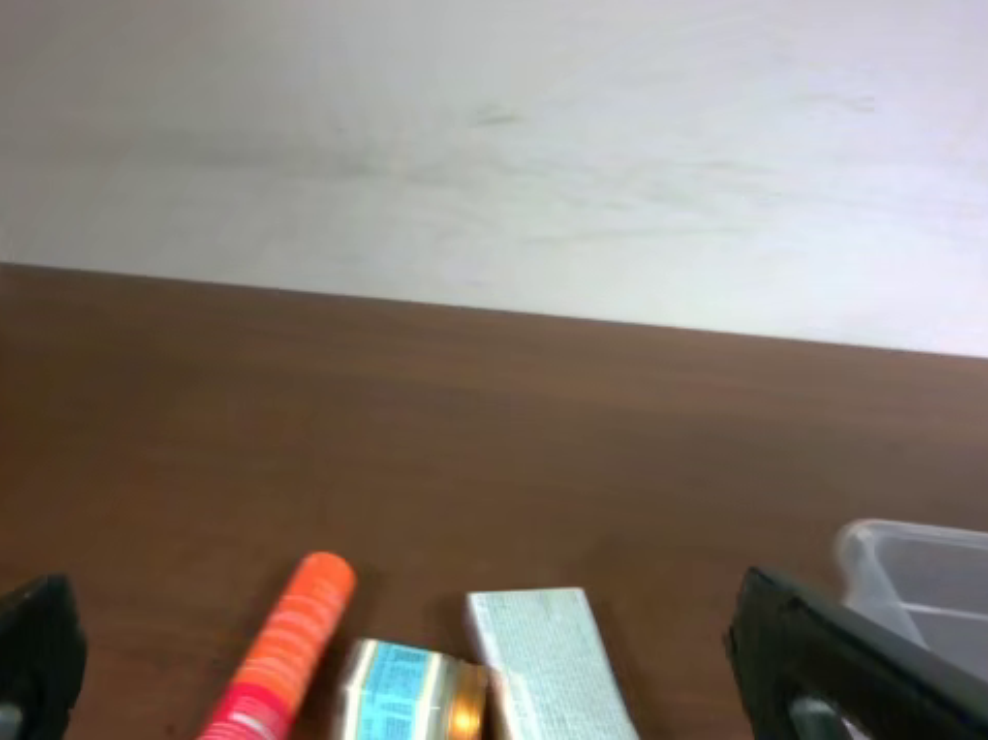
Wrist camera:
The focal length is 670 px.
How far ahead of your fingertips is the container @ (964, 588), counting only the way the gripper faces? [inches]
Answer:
~5.8 inches
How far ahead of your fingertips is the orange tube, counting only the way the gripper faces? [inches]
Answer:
~4.0 inches
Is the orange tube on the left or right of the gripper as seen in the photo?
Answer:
left
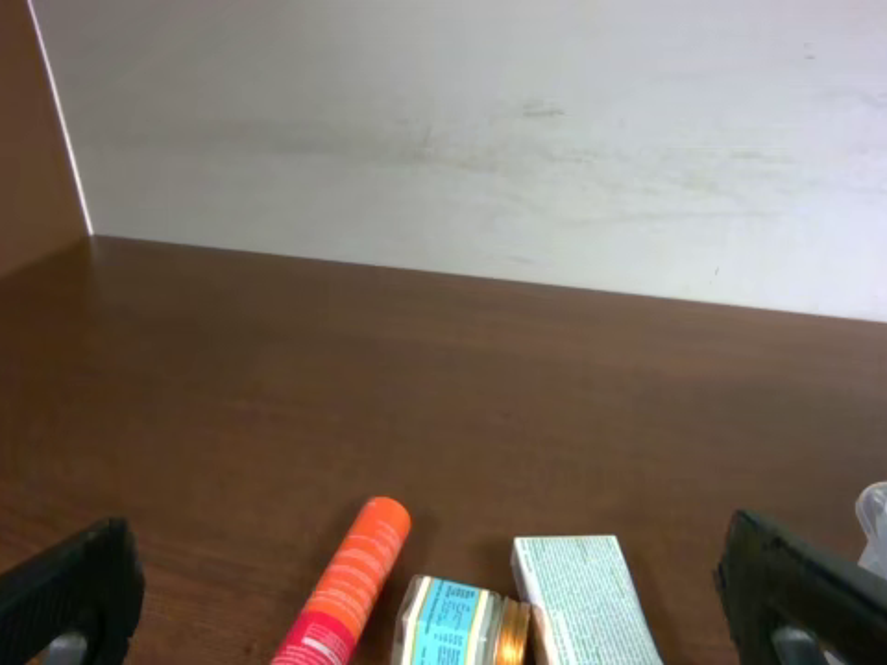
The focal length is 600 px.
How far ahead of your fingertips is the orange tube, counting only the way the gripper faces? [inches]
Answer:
~3.8 inches
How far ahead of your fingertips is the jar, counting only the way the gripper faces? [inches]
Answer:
~3.6 inches
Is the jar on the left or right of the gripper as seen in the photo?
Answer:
right
